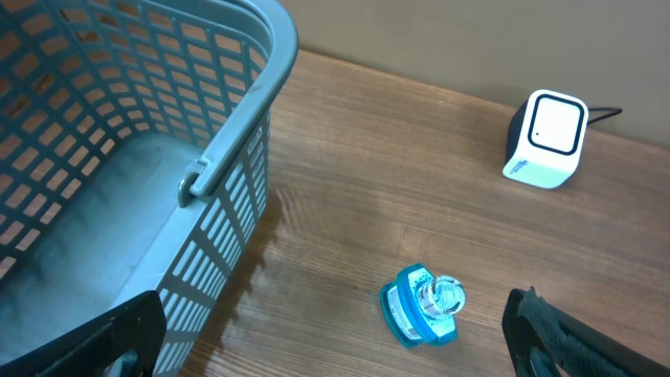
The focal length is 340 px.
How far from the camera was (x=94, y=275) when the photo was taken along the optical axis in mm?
408

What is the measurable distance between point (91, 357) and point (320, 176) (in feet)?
1.487

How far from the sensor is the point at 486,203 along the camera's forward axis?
514mm

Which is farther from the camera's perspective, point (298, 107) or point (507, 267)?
point (298, 107)

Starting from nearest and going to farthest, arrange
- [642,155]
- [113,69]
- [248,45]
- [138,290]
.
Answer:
[138,290] → [248,45] → [113,69] → [642,155]

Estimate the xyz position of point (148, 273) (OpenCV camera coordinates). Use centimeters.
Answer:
(-9.4, 4.3, 17.0)

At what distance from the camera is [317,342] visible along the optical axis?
1.360 feet

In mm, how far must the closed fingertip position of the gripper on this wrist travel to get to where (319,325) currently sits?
356

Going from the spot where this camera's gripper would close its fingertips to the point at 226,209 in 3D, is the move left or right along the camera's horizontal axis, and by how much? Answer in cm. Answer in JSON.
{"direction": "left", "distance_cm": 8.9}

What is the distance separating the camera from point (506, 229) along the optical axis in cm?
49.6

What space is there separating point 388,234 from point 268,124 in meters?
0.255

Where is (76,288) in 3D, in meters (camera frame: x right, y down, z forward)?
(-0.308, 0.119, 0.401)

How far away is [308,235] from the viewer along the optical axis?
475 millimetres

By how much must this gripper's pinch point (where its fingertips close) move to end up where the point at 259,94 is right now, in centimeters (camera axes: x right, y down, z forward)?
(-4.7, -9.3, 11.8)

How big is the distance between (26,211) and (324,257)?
15.04 inches

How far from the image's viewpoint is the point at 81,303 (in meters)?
0.394

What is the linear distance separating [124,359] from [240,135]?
0.138 meters

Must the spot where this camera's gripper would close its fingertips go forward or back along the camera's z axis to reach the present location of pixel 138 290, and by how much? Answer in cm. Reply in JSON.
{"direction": "forward", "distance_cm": 7.2}

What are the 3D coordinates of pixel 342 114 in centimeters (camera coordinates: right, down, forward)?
(1.3, -12.5, 57.1)

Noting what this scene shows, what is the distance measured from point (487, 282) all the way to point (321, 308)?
0.746 ft

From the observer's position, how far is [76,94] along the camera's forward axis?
1.253ft

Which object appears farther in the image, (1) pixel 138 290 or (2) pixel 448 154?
(2) pixel 448 154

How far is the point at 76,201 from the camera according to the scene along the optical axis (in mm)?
444

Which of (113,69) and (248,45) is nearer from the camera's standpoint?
(248,45)

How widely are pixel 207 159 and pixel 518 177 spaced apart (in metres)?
0.491

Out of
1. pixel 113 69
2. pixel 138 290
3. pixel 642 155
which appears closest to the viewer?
pixel 138 290

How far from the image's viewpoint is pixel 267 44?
263 millimetres
